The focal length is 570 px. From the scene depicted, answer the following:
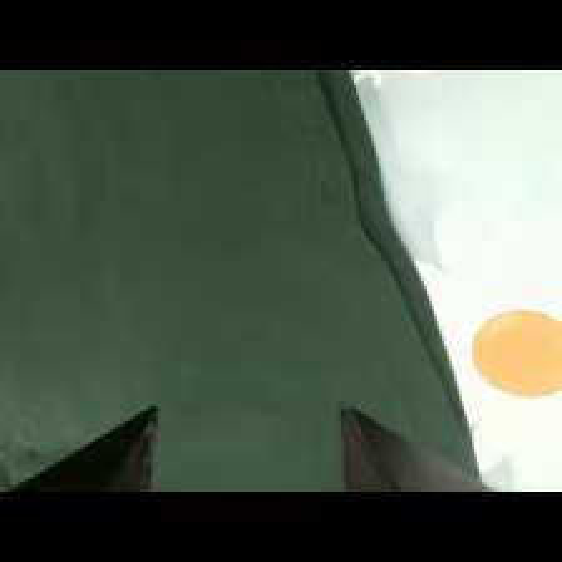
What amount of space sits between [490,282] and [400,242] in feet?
0.121

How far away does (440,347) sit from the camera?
24.0 centimetres

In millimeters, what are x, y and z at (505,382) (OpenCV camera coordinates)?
(106, 28, 233)

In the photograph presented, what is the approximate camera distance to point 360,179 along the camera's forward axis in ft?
0.733

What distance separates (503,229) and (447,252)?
0.021 meters

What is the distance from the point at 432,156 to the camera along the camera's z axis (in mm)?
208

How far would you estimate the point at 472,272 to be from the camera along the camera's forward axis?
219 mm

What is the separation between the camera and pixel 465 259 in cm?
21.9

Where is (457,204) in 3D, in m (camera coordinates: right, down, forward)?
(0.079, -0.040, 0.211)

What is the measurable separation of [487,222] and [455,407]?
85 millimetres

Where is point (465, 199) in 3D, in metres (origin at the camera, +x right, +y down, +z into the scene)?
(0.080, -0.041, 0.209)

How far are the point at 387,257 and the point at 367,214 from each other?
1.9cm

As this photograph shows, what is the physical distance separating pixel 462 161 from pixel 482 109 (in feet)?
0.060

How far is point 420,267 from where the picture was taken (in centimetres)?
22.9

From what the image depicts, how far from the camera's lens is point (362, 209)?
22.9 centimetres

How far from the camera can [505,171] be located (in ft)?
0.652

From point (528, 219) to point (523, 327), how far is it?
43mm

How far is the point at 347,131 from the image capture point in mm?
217
